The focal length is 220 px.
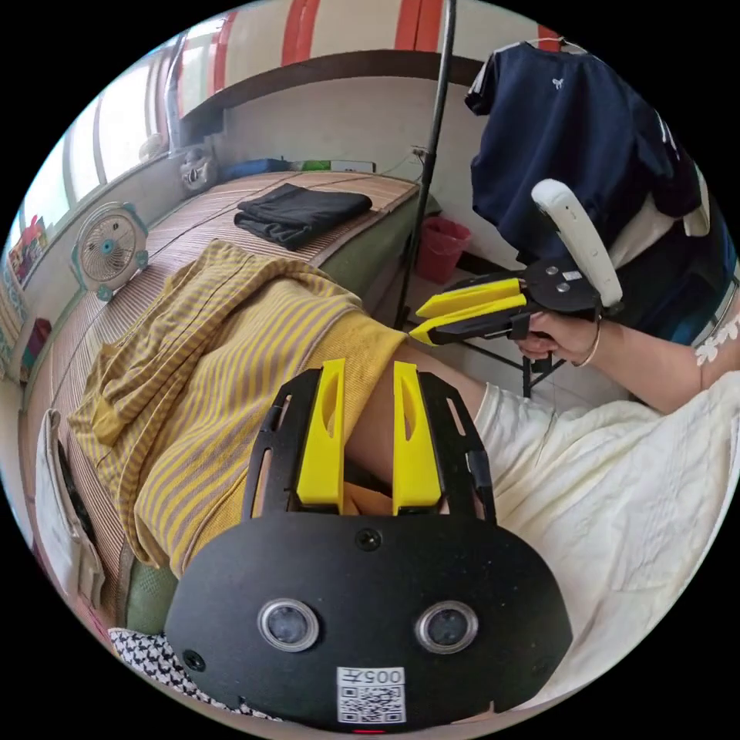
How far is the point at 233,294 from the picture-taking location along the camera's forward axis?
1.093 ft

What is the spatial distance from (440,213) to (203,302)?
136.3cm

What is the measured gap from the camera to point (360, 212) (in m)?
0.572

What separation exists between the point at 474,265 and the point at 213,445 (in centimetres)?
166.6

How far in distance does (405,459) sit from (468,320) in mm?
137

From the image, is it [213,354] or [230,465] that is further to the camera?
[213,354]

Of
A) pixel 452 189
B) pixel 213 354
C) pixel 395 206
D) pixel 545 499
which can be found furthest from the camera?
pixel 452 189

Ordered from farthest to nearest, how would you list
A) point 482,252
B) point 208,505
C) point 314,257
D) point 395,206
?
point 482,252
point 395,206
point 314,257
point 208,505

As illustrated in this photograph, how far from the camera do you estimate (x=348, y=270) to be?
490mm

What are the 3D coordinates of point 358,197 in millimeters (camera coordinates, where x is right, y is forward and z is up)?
(-48, 563, 571)

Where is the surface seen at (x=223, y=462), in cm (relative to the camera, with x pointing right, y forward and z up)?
(-15.7, 18.6, -9.2)

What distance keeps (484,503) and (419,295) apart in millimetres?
1261

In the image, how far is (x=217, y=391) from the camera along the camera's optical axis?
0.246 metres

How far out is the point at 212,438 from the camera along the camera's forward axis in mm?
199

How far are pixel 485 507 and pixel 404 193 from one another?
1063mm

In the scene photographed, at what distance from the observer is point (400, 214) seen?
0.677 metres

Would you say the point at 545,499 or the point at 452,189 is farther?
the point at 452,189

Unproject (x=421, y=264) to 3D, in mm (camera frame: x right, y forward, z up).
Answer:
(285, 1173, 652)

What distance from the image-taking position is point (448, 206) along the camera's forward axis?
1.027 meters

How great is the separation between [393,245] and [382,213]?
0.130 metres

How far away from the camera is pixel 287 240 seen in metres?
0.436

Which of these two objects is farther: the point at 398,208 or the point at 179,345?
the point at 398,208

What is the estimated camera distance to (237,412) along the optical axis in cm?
23.3
